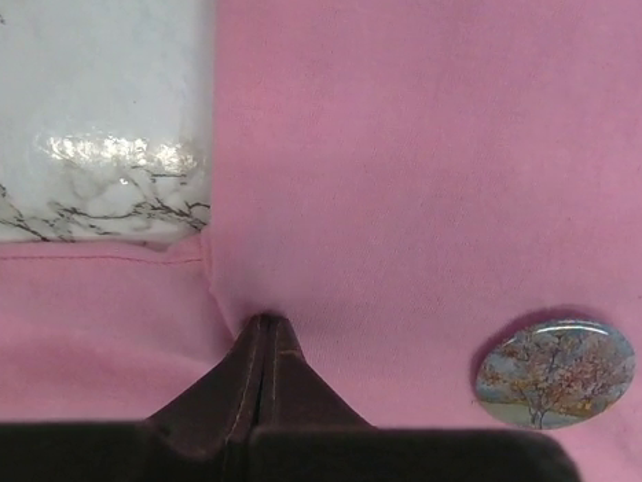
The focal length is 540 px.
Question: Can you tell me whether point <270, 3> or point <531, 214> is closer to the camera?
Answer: point <270, 3>

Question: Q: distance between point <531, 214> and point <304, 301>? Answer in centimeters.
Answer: about 6.3 centimeters

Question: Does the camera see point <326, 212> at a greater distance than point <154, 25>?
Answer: yes

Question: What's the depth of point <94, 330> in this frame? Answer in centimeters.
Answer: about 14.5 centimeters

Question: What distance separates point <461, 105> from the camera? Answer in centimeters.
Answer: about 12.7 centimeters

